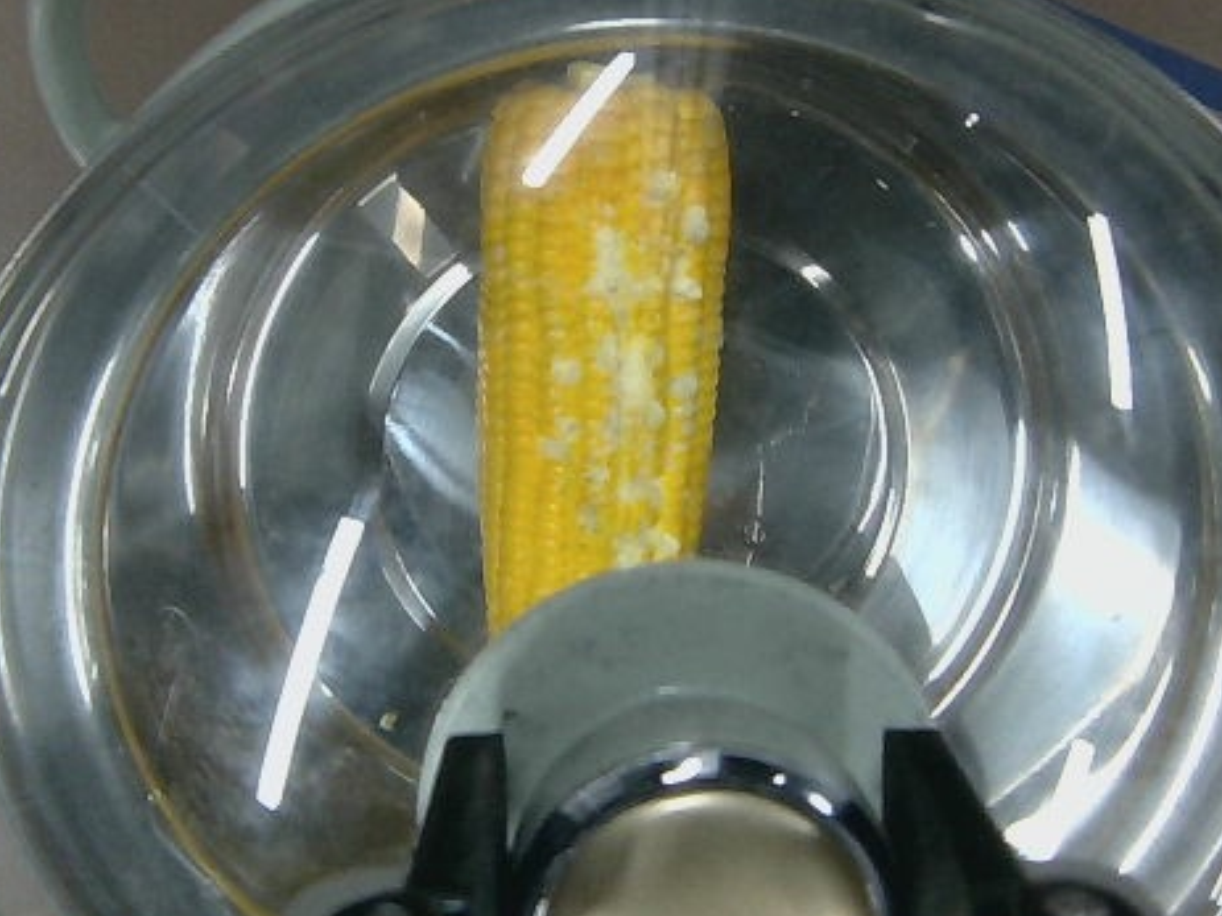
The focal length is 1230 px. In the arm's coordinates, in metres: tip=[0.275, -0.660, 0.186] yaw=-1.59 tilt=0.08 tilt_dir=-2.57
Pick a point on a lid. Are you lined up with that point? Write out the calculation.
Lid: at (1062, 410)
Spot straight below the gripper: (693, 802)
Gap right in the picture ~ 0.093 m
Gap up in the picture ~ 0.027 m
Picture right, in the arm's axes = (cos(yaw), sin(yaw)) = (cos(-1.59), sin(-1.59)) = (-0.019, -1.000)
Picture up, in the arm's axes = (-sin(yaw), cos(yaw)) = (1.000, -0.019)
Move = gap right * picture right + gap up * picture up = 0.093 * (-0.019, -1.000) + 0.027 * (1.000, -0.019) = (0.025, -0.094) m
Goal = tip + move = (0.275, -0.660) + (0.025, -0.094) = (0.300, -0.754) m
Length of the move = sqrt(0.025**2 + (-0.094)**2) = 0.097 m
Lined up (within 0.02 m)? 0.097 >= 0.02, so no
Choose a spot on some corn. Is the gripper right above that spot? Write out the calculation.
Corn: at (605, 186)
Spot straight below the gripper: (693, 802)
Gap right in the picture ~ -0.007 m
Gap up in the picture ~ 0.078 m
Picture right, in the arm's axes = (cos(yaw), sin(yaw)) = (cos(-1.59), sin(-1.59)) = (-0.019, -1.000)
Picture up, in the arm's axes = (-sin(yaw), cos(yaw)) = (1.000, -0.019)
Move = gap right * picture right + gap up * picture up = -0.007 * (-0.019, -1.000) + 0.078 * (1.000, -0.019) = (0.078, 0.006) m
Goal = tip + move = (0.275, -0.660) + (0.078, 0.006) = (0.353, -0.654) m
Length of the move = sqrt(0.078**2 + 0.006**2) = 0.078 m
Lined up (within 0.02 m)? 0.078 >= 0.02, so no
